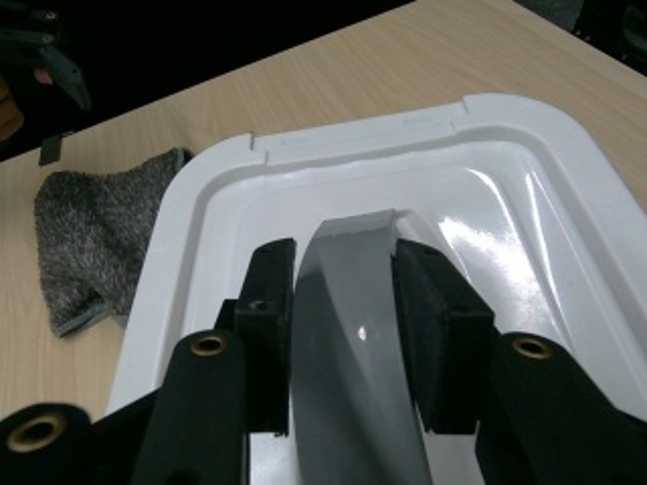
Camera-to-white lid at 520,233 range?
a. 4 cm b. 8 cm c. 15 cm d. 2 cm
c. 15 cm

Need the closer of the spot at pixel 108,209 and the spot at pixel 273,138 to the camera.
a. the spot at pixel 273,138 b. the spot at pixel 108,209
a. the spot at pixel 273,138

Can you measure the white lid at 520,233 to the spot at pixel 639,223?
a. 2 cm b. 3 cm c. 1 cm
b. 3 cm

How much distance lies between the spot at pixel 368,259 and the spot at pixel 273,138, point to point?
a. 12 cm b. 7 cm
a. 12 cm

